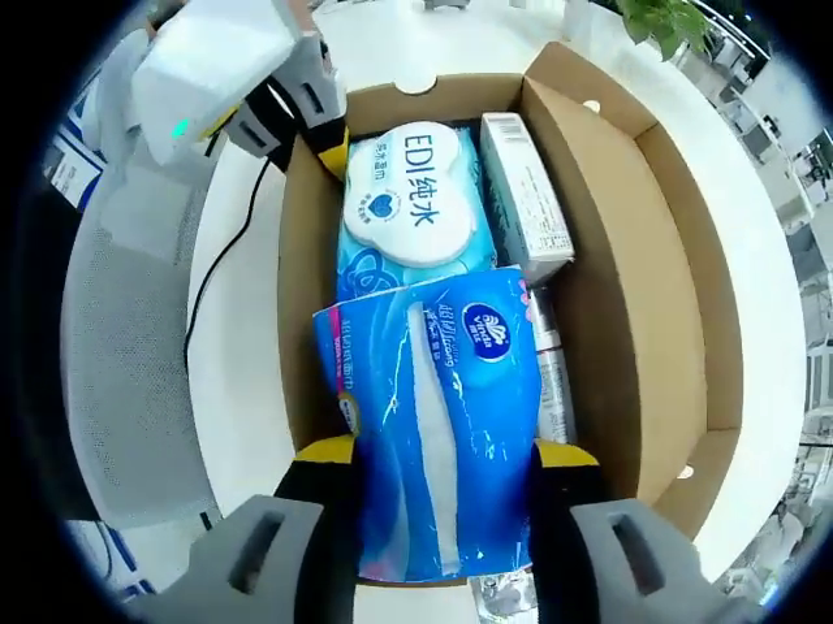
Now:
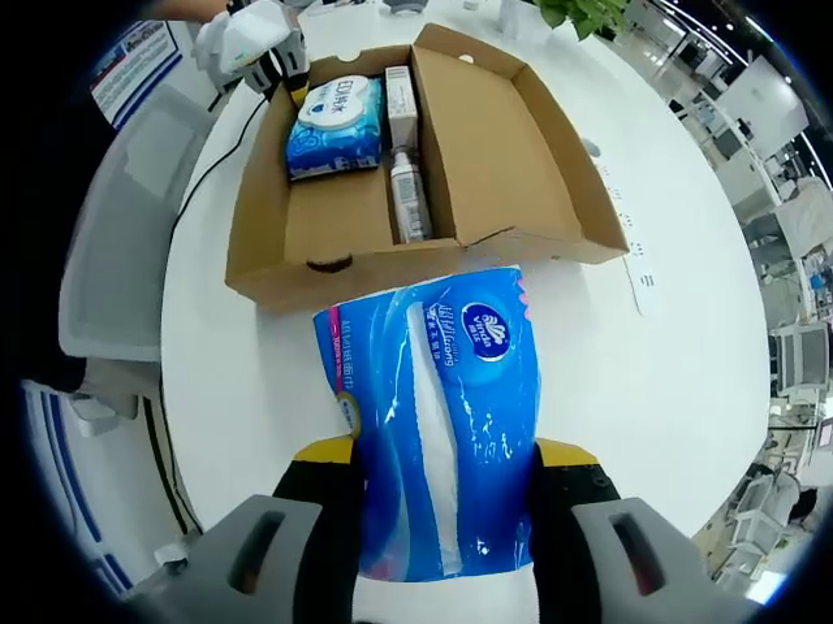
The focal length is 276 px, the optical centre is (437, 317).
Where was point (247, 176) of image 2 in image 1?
[295, 415]
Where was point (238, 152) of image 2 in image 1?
[253, 236]
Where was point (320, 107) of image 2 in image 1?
[386, 202]
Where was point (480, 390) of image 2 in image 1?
moved
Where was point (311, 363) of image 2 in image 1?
hidden
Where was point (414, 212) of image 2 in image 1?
[558, 423]
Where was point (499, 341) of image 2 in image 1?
moved
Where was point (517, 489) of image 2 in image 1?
on the gripper
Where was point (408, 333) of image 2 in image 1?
moved
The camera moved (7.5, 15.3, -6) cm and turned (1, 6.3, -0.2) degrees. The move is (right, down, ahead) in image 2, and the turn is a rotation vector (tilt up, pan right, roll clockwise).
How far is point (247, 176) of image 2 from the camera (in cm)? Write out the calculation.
In image 1: (295, 415)
Lens distortion: too large to triangulate
Estimated depth ≈ 15.4 cm
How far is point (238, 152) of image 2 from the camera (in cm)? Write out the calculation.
In image 1: (253, 236)
Lens distortion: too large to triangulate
Estimated depth ≈ 24.9 cm
